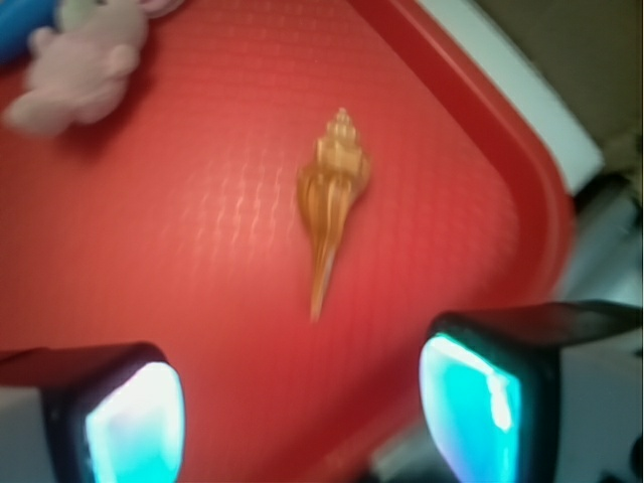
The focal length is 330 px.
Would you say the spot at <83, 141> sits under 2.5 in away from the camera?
no
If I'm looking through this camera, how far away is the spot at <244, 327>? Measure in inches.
5.9 in
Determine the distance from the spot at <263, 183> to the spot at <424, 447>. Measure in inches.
5.5 in
